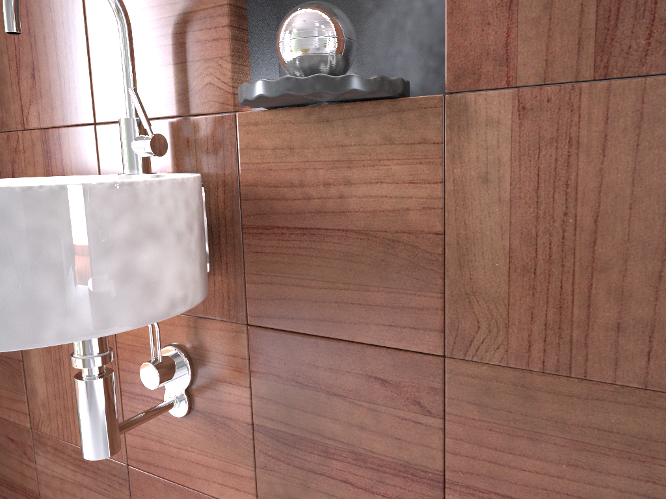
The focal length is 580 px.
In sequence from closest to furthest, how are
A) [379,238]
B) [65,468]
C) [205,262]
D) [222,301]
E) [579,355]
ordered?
1. [579,355]
2. [379,238]
3. [205,262]
4. [222,301]
5. [65,468]

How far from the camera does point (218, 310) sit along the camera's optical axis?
91 centimetres

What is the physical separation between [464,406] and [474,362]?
60mm

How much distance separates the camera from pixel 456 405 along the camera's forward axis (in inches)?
28.2

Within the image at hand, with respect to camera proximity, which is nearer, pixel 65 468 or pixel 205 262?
pixel 205 262

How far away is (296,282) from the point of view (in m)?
0.82

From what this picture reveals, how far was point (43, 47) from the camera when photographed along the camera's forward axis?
1035mm

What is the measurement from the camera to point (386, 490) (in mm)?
792

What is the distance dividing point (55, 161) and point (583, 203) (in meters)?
0.91

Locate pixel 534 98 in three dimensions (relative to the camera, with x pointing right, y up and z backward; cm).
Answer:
(21, 16, -61)

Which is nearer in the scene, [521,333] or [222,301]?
[521,333]

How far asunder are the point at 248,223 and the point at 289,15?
295 millimetres

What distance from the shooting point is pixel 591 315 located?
0.62m

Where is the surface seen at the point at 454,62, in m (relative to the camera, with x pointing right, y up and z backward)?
(0.14, 0.21, -0.65)

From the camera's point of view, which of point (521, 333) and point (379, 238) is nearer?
point (521, 333)

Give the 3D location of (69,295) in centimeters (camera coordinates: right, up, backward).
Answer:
(-27, -5, -60)

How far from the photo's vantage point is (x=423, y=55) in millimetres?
791

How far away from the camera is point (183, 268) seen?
708mm

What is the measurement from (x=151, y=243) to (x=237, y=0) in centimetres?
39

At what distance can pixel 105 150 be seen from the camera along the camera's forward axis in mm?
989

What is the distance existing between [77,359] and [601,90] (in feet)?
2.43

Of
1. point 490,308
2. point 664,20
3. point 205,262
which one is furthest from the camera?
point 205,262

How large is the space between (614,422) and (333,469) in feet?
1.29
